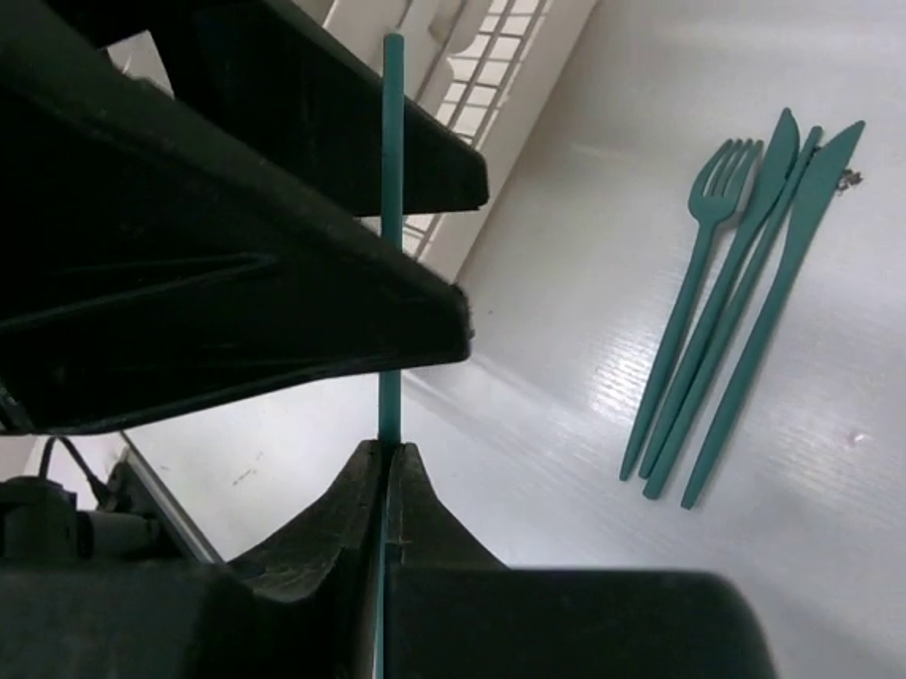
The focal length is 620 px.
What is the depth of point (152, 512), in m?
0.549
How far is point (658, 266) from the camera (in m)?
0.318
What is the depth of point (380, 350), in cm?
11.0
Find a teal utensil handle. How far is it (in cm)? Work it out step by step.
Position in the image: (678, 323)
Edge pixels: (624, 480), (712, 223)
Size in pixels = √((712 - 624)² + (480 - 223)²) = 272 px
Actual size ≈ 13.2 cm
Distance from the camera = focal length · actual size / size in pixels = 620 · 13.2 / 272 = 30.1 cm
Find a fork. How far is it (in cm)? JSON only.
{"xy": [718, 189], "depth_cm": 29.7}
